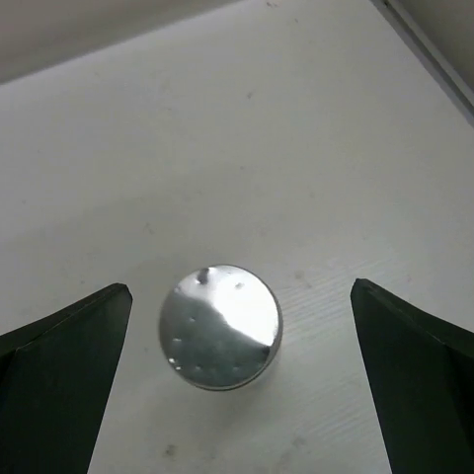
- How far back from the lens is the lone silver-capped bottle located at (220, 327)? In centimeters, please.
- 17.9 cm from the camera.
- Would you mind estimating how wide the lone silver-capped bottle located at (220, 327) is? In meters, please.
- Approximately 0.057 m.
